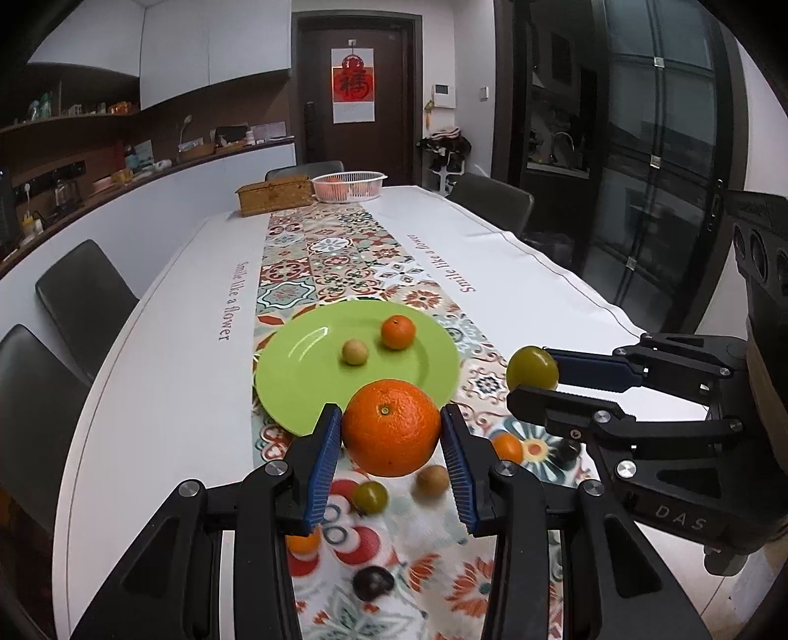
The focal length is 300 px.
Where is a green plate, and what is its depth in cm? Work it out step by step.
Pixel: (302, 372)
Edge pixels: (255, 382), (452, 341)
Apparent size = sqrt((452 - 255)^2 + (382 - 341)^2) = 201 px
Real size: about 22.3 cm
Distance = focal length * real size / apparent size = 300 * 22.3 / 201 = 33.3 cm
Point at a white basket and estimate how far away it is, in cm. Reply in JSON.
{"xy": [343, 187], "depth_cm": 89.8}
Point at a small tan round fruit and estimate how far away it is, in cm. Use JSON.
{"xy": [354, 349], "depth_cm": 32.6}
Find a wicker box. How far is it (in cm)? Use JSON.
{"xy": [277, 194], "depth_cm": 89.7}
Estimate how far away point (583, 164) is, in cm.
235.2
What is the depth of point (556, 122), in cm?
205.7
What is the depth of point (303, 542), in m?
0.17
